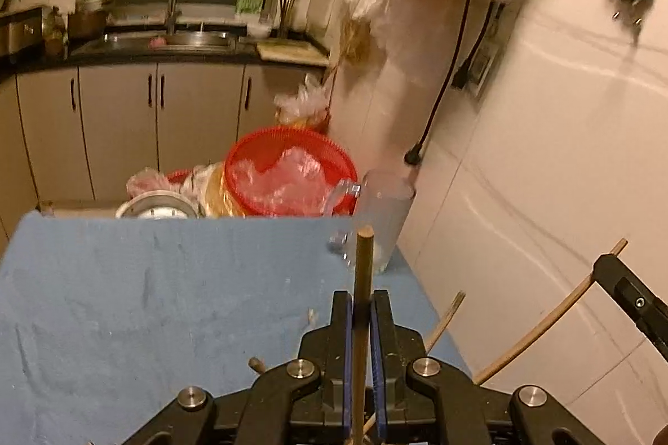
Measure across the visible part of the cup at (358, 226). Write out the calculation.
True size ≈ 15.6 cm
Endpoints: (345, 260), (382, 170)
Apparent size = √((382 - 345)² + (260 - 170)²) = 97 px
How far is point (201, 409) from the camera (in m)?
0.063
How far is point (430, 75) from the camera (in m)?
0.624
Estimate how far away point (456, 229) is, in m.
0.640
